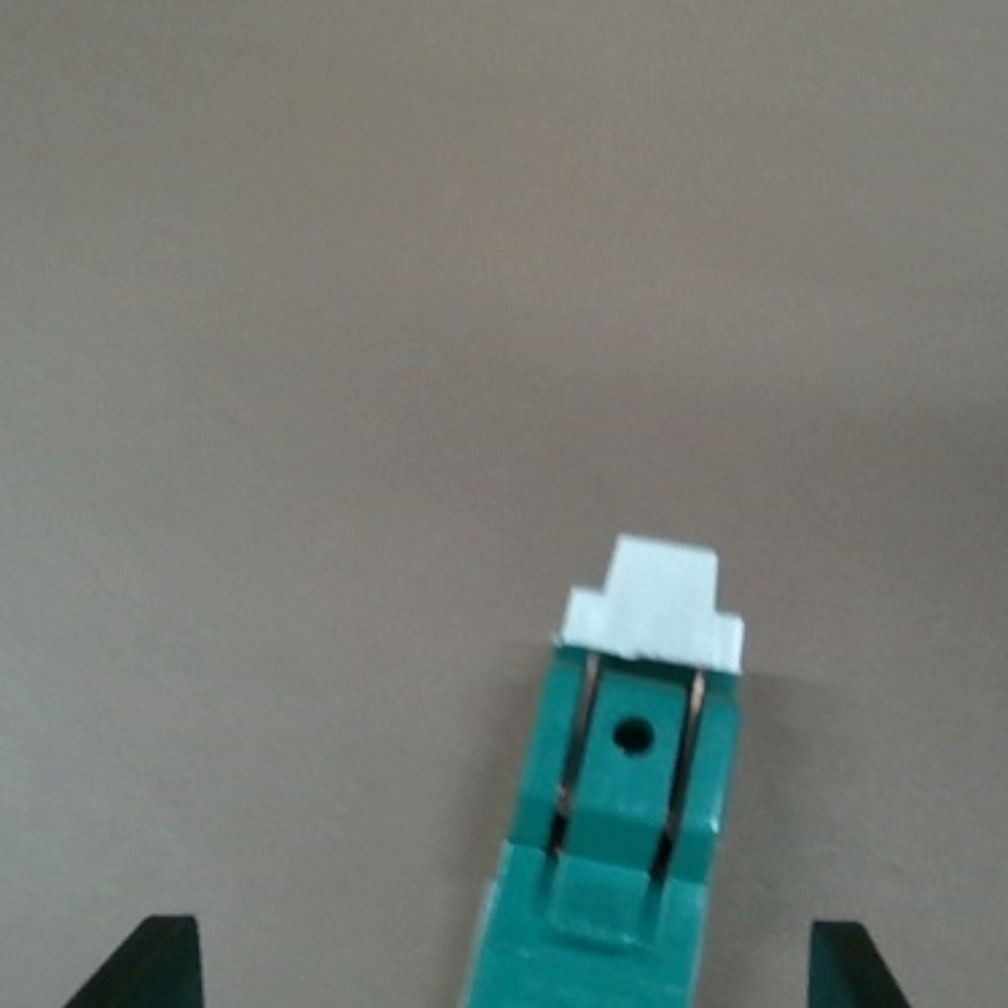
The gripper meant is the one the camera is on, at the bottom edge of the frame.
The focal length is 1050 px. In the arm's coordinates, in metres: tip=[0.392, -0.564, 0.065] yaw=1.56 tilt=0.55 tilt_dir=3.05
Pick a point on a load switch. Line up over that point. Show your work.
Load switch: at (611, 952)
Where the gripper would land: (509, 1003)
Error right in the image ≈ 0.020 m
Error up in the image ≈ 0.009 m
Image right, in the arm's axes = (cos(yaw), sin(yaw)) = (cos(1.56), sin(1.56)) = (0.011, 1.000)
Image up, in the arm's axes = (-sin(yaw), cos(yaw)) = (-1.000, 0.011)
Move = error right · image right + error up · image up = 0.020 · (0.011, 1.000) + 0.009 · (-1.000, 0.011) = (-0.009, 0.020) m
Target = tip + move = (0.392, -0.564) + (-0.009, 0.020) = (0.383, -0.544) m
Distance to move = √((-0.009)² + 0.020²) = 0.022 m
Lined up before the move (within 0.02 m)? 0.022 ≥ 0.02, so no
